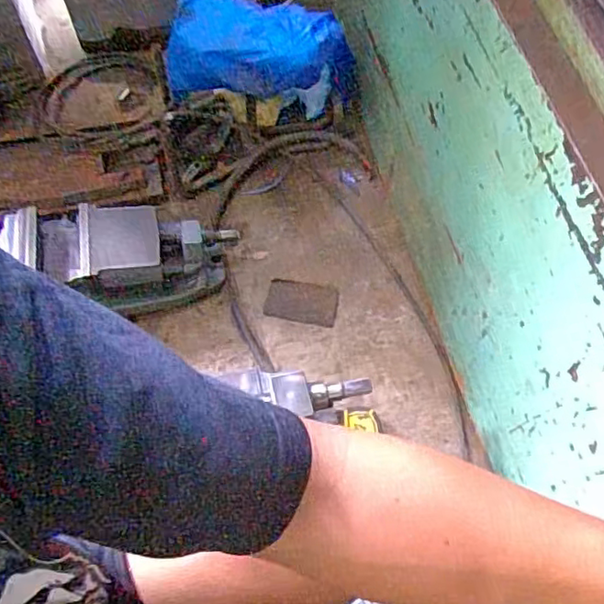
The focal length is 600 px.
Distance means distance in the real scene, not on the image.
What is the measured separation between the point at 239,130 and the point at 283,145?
9.0cm

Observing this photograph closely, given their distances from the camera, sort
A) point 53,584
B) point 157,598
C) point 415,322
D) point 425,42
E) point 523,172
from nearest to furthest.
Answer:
point 53,584 → point 157,598 → point 523,172 → point 425,42 → point 415,322

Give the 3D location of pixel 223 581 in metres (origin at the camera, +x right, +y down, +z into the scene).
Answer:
(-0.054, 0.194, 0.415)

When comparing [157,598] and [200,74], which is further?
[200,74]

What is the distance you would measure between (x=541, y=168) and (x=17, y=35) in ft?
2.985

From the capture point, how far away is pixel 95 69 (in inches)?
45.91

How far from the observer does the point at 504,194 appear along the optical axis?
68.3 cm

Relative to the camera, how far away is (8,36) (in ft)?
3.395

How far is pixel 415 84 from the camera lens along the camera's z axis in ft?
2.911

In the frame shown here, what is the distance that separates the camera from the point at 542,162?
1.921ft

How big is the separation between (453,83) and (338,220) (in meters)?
0.386

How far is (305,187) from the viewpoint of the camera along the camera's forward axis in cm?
112.9

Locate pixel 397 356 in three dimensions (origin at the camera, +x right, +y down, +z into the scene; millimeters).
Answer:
(157, 89, 977)

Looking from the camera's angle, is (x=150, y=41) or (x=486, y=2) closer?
(x=486, y=2)

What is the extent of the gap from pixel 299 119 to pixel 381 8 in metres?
0.277

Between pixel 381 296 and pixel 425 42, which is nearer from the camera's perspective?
pixel 425 42

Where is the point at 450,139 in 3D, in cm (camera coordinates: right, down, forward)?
(20.6, -22.6, 83.2)

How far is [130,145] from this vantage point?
1.081m

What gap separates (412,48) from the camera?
852 millimetres

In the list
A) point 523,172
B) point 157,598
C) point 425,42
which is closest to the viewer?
point 157,598

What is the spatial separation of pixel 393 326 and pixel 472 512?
69.0cm

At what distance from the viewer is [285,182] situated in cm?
112.3

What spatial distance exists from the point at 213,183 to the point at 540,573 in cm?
90.4
